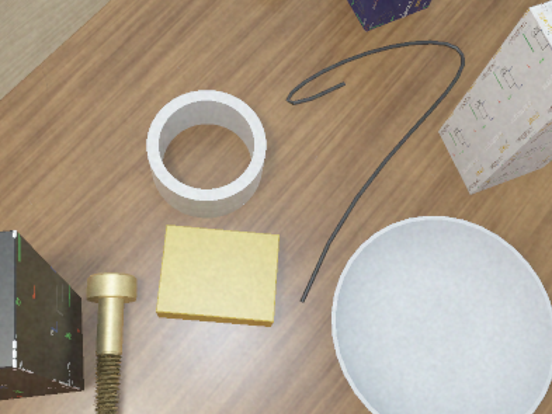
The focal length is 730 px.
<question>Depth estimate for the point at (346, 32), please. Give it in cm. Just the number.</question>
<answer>67.0</answer>
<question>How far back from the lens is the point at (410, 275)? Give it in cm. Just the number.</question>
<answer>60.2</answer>
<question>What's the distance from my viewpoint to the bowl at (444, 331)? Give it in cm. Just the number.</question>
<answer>59.2</answer>
